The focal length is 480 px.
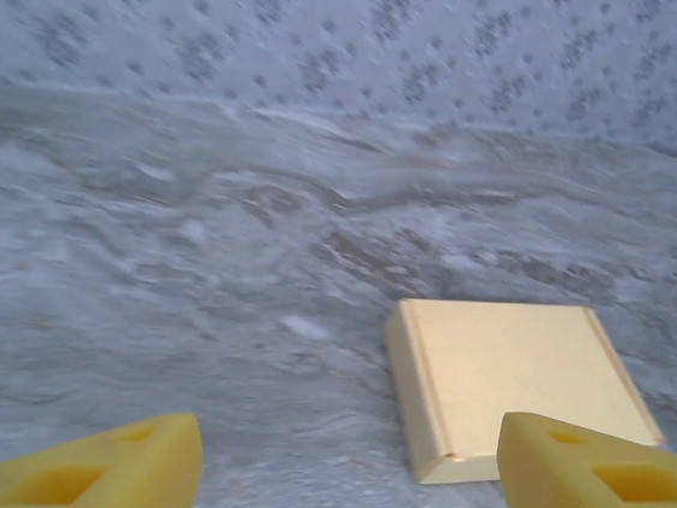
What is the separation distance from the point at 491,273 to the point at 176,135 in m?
0.300

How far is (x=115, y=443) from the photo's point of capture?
0.076m

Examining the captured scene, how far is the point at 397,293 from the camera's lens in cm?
36.6

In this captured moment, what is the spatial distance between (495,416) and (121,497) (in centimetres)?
24.3

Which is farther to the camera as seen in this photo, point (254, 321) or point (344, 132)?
point (344, 132)

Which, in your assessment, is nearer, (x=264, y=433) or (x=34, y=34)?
(x=264, y=433)

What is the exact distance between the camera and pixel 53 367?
0.877 ft

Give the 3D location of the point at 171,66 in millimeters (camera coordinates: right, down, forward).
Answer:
(-157, -176, 448)

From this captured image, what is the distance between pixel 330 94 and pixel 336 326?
283 mm

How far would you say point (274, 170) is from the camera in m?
0.421

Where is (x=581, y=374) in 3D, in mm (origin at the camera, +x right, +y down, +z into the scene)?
(157, 78, 301)

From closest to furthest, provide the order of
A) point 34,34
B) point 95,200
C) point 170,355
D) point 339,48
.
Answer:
point 170,355
point 95,200
point 34,34
point 339,48

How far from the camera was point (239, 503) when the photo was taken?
246 millimetres

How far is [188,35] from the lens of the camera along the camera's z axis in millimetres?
430

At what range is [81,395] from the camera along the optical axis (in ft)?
0.858

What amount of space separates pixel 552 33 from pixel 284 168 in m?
0.332

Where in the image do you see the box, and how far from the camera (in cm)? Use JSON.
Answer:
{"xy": [512, 383], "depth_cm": 28.4}

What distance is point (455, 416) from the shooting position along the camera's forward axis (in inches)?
10.26
